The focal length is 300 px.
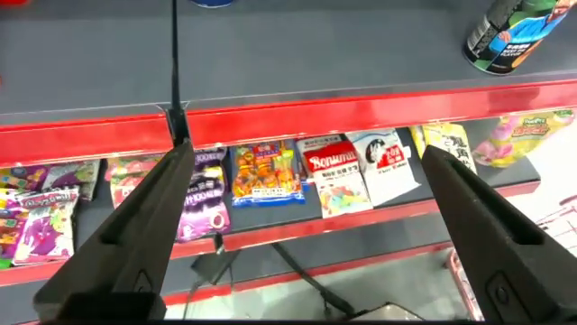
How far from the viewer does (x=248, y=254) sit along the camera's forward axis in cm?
101.6

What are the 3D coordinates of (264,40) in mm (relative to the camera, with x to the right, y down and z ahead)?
(-26, -145, 327)

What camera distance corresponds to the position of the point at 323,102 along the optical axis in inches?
11.73

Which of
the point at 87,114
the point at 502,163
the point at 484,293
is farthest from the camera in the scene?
the point at 502,163

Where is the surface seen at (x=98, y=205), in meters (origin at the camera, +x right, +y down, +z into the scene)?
(-0.420, 0.079, 0.645)

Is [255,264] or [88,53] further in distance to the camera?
[255,264]

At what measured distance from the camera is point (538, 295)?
0.218ft

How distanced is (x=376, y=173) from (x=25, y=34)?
651mm

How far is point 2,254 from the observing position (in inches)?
23.26

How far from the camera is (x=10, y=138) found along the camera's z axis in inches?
10.28

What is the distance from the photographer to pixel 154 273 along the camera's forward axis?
3.42 inches

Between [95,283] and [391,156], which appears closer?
[95,283]

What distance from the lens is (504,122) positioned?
0.69 metres

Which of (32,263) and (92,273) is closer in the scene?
(92,273)

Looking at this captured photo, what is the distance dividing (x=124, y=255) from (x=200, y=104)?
0.22 meters

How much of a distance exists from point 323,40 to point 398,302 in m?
1.06

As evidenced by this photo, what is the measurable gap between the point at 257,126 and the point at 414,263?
1.09m

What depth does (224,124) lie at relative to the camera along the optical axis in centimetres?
28.9

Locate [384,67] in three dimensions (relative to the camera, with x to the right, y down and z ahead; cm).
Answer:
(10.7, -11.3, 32.2)

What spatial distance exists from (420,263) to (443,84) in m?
1.02

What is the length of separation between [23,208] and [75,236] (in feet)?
0.45

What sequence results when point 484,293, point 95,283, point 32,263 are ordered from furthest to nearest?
point 32,263
point 484,293
point 95,283

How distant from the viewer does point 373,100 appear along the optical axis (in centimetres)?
30.7
